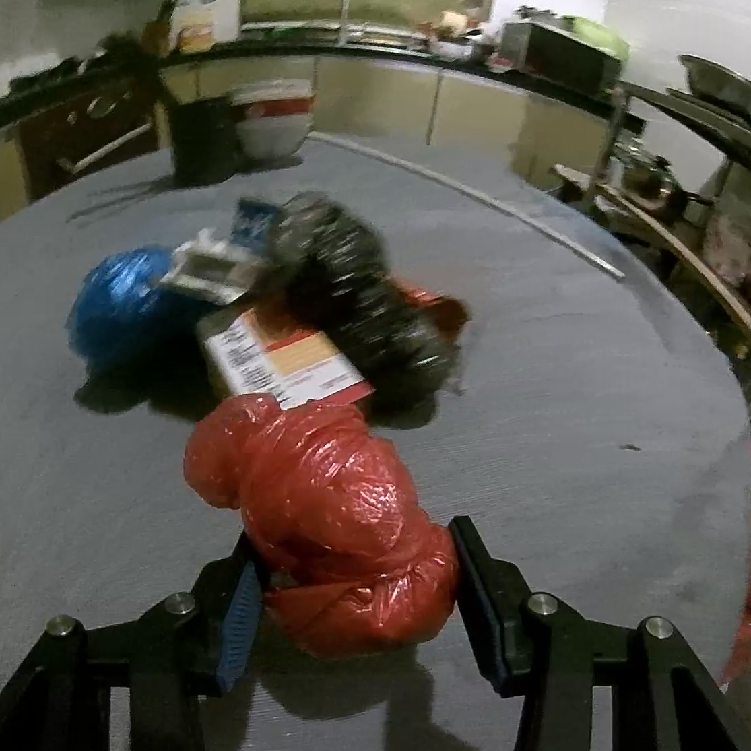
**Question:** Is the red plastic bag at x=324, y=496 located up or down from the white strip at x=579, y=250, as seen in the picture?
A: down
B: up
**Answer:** A

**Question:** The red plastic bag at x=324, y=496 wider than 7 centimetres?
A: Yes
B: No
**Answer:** B

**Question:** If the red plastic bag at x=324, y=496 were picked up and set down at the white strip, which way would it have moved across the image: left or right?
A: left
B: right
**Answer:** B

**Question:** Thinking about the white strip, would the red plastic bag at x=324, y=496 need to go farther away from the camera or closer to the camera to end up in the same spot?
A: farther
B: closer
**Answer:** A

